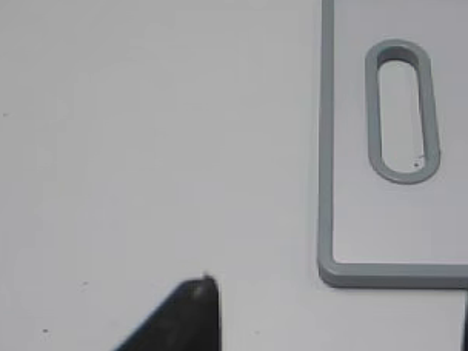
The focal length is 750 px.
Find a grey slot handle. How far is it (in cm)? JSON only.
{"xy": [390, 50], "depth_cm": 47.5}
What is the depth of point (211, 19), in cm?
50.2
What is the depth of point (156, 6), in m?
0.51
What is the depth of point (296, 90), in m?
0.46
